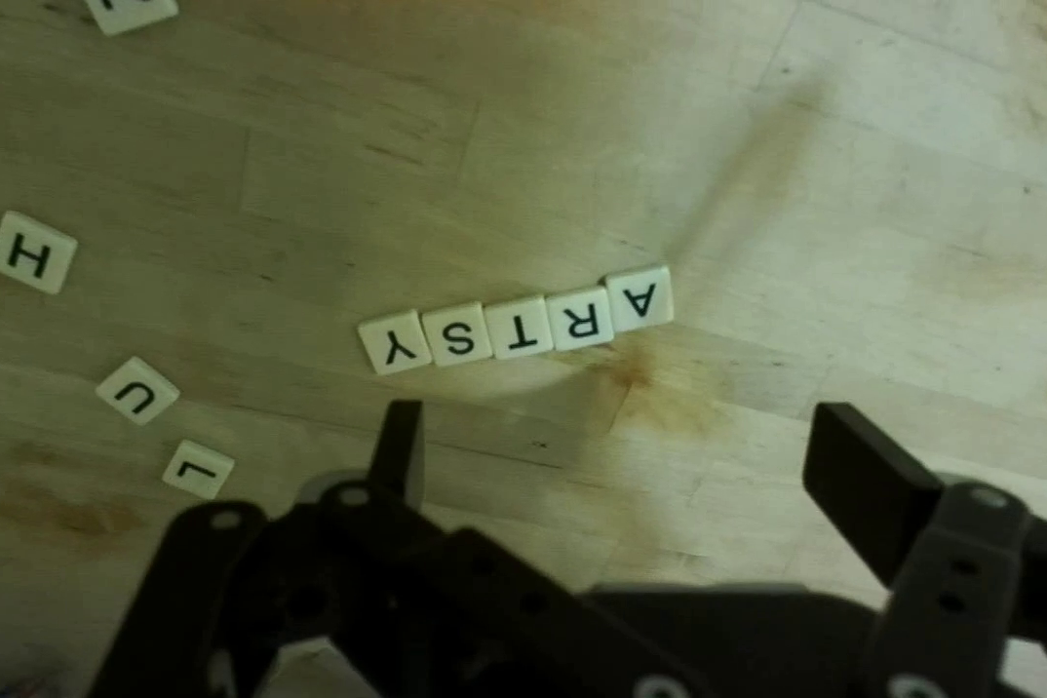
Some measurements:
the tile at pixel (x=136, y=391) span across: 2 centimetres
